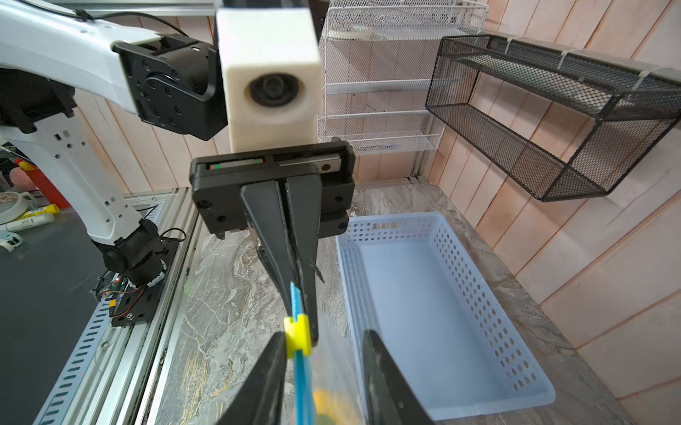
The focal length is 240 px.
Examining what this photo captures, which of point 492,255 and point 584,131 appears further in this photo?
point 492,255

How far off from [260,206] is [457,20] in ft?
2.121

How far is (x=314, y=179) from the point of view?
14.2 cm

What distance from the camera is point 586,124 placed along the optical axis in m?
0.390

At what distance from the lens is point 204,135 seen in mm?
204

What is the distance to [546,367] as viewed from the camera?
40.7 centimetres

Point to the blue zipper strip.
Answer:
(304, 375)

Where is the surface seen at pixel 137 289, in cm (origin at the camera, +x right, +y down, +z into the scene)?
(-39.3, 15.5, 49.3)

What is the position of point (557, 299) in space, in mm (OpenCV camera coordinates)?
(448, 162, 460)

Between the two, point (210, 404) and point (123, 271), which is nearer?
point (210, 404)

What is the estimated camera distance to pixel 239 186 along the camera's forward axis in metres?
0.137

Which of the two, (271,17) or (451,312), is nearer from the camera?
(271,17)

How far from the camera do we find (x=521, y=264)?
52.7cm

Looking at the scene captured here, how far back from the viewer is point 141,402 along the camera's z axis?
37.3 centimetres

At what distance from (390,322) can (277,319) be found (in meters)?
0.218

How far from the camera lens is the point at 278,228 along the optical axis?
5.01 inches

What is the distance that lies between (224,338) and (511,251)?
0.641 metres

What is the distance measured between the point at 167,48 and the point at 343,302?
0.451 metres
